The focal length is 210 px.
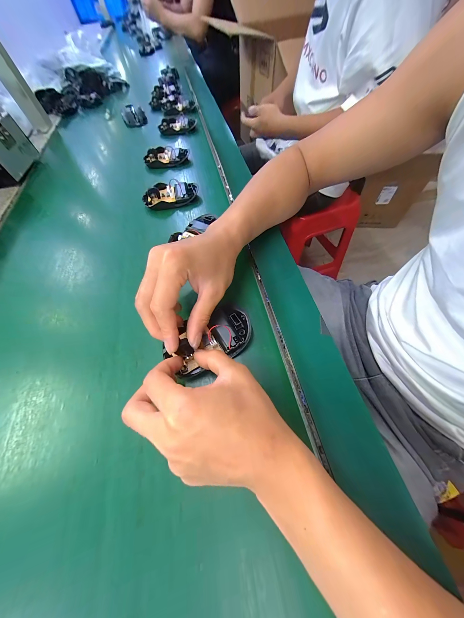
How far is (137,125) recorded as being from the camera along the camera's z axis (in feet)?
1.839

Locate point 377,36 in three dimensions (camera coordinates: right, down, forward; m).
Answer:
(0.258, -0.483, 0.365)

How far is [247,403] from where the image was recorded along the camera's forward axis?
0.144 meters

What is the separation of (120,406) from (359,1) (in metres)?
0.731

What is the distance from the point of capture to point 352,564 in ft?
0.345

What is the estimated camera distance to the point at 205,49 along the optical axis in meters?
1.234

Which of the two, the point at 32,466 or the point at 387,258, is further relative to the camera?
the point at 387,258

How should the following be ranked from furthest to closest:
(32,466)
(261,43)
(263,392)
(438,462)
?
(261,43)
(438,462)
(32,466)
(263,392)

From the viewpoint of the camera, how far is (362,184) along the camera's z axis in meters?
0.723

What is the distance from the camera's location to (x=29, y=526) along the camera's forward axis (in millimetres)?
163

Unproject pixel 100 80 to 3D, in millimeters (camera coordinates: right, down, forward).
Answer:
(-458, -798, 719)

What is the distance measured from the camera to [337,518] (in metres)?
0.114

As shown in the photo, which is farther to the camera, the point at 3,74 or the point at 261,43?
the point at 261,43

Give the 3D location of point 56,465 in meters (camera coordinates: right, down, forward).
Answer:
(-0.155, 0.138, 0.181)

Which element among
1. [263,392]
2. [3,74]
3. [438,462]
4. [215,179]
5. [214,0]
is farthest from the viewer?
[214,0]

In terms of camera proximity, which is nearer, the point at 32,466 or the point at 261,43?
the point at 32,466

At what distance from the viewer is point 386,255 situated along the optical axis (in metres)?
1.314

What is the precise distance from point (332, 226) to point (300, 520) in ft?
2.933

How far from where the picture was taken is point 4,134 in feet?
1.349

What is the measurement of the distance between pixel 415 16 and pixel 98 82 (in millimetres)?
901

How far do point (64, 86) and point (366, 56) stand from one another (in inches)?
39.22

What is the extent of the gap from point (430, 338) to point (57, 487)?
425 millimetres

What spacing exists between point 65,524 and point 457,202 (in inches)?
17.15
